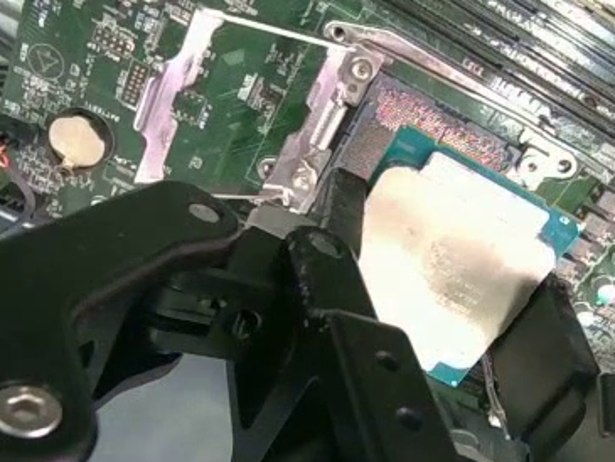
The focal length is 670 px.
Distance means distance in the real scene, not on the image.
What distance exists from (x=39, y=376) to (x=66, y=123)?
8.05 inches

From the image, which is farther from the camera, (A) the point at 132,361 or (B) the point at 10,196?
(B) the point at 10,196

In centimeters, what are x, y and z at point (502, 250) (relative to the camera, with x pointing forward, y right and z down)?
(13.8, 4.1, 0.4)

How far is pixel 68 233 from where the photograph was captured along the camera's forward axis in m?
0.09

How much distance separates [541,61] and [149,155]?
0.432ft

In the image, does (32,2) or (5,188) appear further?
(5,188)

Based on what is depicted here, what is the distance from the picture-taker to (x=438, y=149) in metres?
0.13

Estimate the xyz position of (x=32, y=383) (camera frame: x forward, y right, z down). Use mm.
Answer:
(66, -26, 15)

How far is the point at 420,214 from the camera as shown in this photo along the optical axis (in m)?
0.14

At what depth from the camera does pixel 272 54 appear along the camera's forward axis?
23.9 cm

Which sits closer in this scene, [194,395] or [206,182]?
[194,395]

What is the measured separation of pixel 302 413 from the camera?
0.09 meters

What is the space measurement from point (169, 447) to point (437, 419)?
169 millimetres

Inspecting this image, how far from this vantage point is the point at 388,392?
0.256ft

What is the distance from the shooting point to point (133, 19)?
9.50 inches

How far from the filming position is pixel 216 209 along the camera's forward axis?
110 mm
